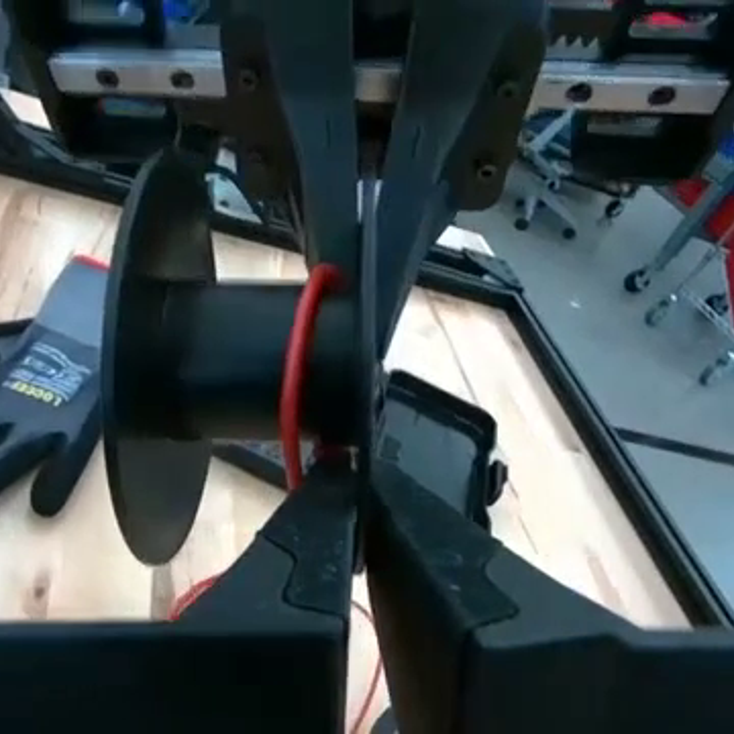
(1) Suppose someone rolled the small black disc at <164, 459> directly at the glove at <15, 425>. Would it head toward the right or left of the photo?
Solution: left
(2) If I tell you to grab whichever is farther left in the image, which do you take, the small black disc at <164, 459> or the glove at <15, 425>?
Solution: the glove
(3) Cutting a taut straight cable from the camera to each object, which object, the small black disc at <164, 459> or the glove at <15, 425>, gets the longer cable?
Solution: the glove
